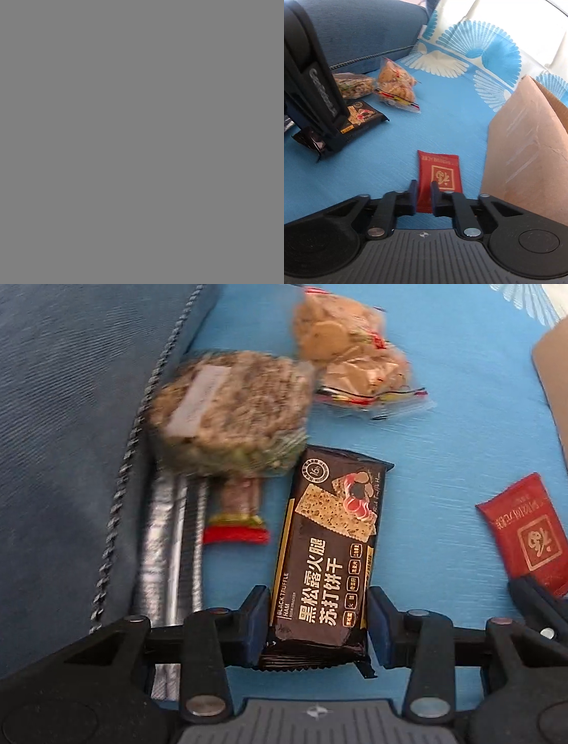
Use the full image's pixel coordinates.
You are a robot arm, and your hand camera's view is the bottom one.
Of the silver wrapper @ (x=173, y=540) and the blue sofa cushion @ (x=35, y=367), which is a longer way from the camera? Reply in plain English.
Between the silver wrapper @ (x=173, y=540) and the blue sofa cushion @ (x=35, y=367), the greater distance from the camera belongs to the silver wrapper.
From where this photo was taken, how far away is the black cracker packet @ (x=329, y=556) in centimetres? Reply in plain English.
Looking through the camera, the black cracker packet @ (x=329, y=556) is about 15 cm away.
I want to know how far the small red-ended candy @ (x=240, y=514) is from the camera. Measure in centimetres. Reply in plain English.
From the viewpoint of this photo, the small red-ended candy @ (x=240, y=514) is 18 cm away.
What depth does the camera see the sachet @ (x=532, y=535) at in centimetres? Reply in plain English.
From the lens, the sachet @ (x=532, y=535) is about 19 cm away.
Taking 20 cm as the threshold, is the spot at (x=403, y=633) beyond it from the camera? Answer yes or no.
no
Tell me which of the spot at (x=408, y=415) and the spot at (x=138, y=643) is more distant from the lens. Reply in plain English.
In terms of distance to the camera, between the spot at (x=408, y=415) and the spot at (x=138, y=643) the larger belongs to the spot at (x=408, y=415).
